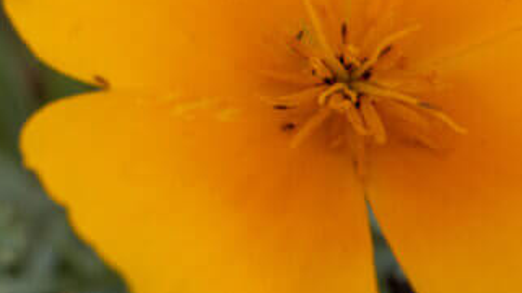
How far from the camera would you say the flower stigma seen at column 358, row 90 is? A rough figure will do. around 6 in
